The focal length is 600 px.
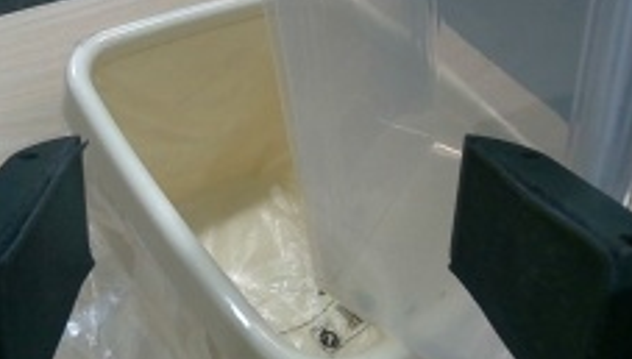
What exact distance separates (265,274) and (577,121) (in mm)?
267

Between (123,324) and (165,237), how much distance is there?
63 mm

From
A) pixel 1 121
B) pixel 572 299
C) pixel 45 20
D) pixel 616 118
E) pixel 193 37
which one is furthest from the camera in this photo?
pixel 45 20

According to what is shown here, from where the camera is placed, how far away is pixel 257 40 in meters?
0.29

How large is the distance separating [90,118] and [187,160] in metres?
0.13

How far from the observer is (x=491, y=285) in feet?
0.32

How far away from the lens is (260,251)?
36.1 cm

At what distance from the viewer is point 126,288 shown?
0.23 m

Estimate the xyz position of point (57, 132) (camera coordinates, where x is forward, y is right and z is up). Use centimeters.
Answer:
(36.8, -16.6, 3.0)

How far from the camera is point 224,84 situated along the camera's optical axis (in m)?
0.30

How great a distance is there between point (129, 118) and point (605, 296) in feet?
0.76

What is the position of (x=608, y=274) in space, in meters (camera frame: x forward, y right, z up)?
(0.071, 0.031, -0.010)

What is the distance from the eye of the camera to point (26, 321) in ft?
0.24

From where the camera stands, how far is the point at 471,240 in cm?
10.2

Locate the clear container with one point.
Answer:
(419, 12)

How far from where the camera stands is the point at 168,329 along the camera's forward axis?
206mm

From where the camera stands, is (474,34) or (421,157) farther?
(421,157)

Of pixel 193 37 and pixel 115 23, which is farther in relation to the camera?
pixel 115 23
